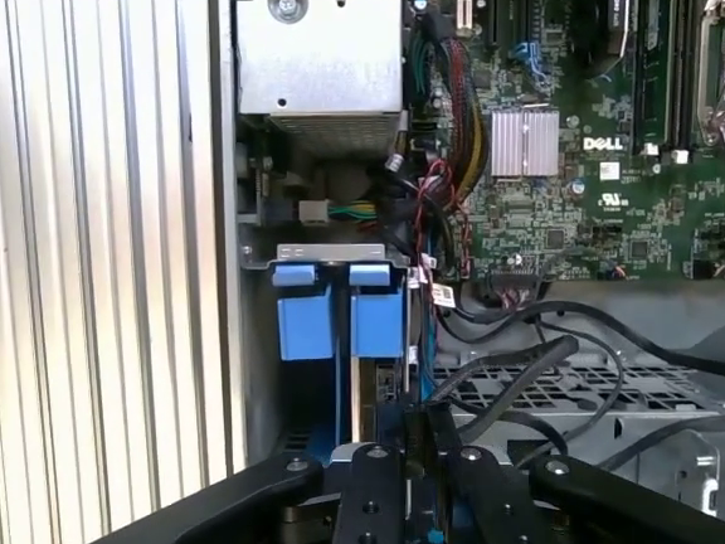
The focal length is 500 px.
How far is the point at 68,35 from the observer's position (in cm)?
35.2

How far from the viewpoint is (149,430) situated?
0.377 meters

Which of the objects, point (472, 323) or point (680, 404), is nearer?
point (680, 404)

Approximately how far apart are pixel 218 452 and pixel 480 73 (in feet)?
1.083

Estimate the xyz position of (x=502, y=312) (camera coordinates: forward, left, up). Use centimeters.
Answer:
(33.3, -9.4, -2.7)

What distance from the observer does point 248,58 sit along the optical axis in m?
0.188

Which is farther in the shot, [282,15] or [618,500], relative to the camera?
[282,15]

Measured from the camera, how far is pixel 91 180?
1.186 feet

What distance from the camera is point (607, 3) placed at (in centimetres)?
25.8

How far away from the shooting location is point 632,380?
12.42 inches

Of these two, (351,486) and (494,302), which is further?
(494,302)

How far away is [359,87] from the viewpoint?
0.189m

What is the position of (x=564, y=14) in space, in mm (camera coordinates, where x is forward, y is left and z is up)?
(320, -132, 168)

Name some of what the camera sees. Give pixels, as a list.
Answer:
- black wire [540,365]

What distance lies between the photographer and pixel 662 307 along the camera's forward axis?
1.154 ft

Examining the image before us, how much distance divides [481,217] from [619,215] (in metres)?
0.095

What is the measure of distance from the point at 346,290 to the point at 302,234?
49 mm

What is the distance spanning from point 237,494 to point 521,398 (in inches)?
9.33
